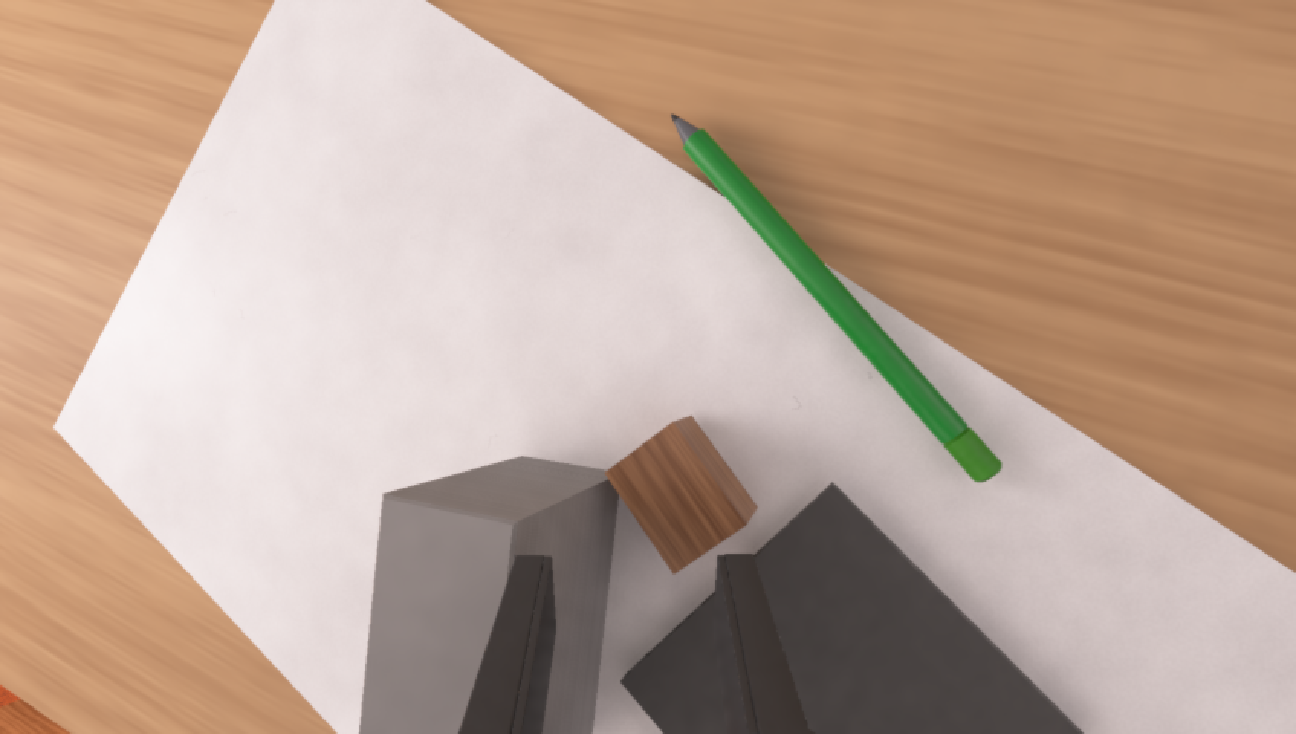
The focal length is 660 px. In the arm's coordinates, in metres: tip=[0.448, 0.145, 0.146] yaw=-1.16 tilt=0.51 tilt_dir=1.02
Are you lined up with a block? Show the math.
Block: pixel (682, 493)
Where the gripper would land: (687, 536)
Gap right in the image ≈ -0.002 m
Gap up in the image ≈ 0.012 m
Image right, in the arm's axes = (cos(yaw), sin(yaw)) = (cos(-1.16), sin(-1.16)) = (0.399, -0.917)
Image up, in the arm's axes = (-sin(yaw), cos(yaw)) = (0.917, 0.399)
Move = gap right · image right + gap up · image up = -0.002 · (0.399, -0.917) + 0.012 · (0.917, 0.399) = (0.010, 0.007) m
Goal = tip + move = (0.448, 0.145) + (0.010, 0.007) = (0.458, 0.152) m
Length of the move = √(0.010² + 0.007²) = 0.012 m
Lined up (within 0.02 m)? 0.012 < 0.02, so yes
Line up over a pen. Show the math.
Pen: pixel (839, 305)
Where the gripper would land: (687, 536)
Gap right in the image ≈ 0.040 m
Gap up in the image ≈ 0.065 m
Image right, in the arm's axes = (cos(yaw), sin(yaw)) = (cos(-1.16), sin(-1.16)) = (0.399, -0.917)
Image up, in the arm's axes = (-sin(yaw), cos(yaw)) = (0.917, 0.399)
Move = gap right · image right + gap up · image up = 0.040 · (0.399, -0.917) + 0.065 · (0.917, 0.399) = (0.076, -0.011) m
Goal = tip + move = (0.448, 0.145) + (0.076, -0.011) = (0.524, 0.134) m
Length of the move = √(0.076² + (-0.011)²) = 0.077 m
Already lined up (within 0.02 m)? 0.077 ≥ 0.02, so no
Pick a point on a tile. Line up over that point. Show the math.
Tile: pixel (852, 644)
Where the gripper would land: (687, 536)
Gap right in the image ≈ 0.044 m
Gap up in the image ≈ -0.032 m
Image right, in the arm's axes = (cos(yaw), sin(yaw)) = (cos(-1.16), sin(-1.16)) = (0.399, -0.917)
Image up, in the arm's axes = (-sin(yaw), cos(yaw)) = (0.917, 0.399)
Move = gap right · image right + gap up · image up = 0.044 · (0.399, -0.917) + (-0.032) · (0.917, 0.399) = (-0.012, -0.053) m
Goal = tip + move = (0.448, 0.145) + (-0.012, -0.053) = (0.436, 0.092) m
Length of the move = √((-0.012)² + (-0.053)²) = 0.054 m
Already lined up (within 0.02 m)? 0.054 ≥ 0.02, so no
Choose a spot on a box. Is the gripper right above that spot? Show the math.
Box: pixel (463, 580)
Where the gripper would land: (687, 536)
Gap right in the image ≈ -0.042 m
Gap up in the image ≈ -0.001 m
Image right, in the arm's axes = (cos(yaw), sin(yaw)) = (cos(-1.16), sin(-1.16)) = (0.399, -0.917)
Image up, in the arm's axes = (-sin(yaw), cos(yaw)) = (0.917, 0.399)
Move = gap right · image right + gap up · image up = -0.042 · (0.399, -0.917) + (-0.001) · (0.917, 0.399) = (-0.018, 0.038) m
Goal = tip + move = (0.448, 0.145) + (-0.018, 0.038) = (0.430, 0.183) m
Length of the move = √((-0.018)² + 0.038²) = 0.042 m
Lined up (within 0.02 m)? 0.042 ≥ 0.02, so no
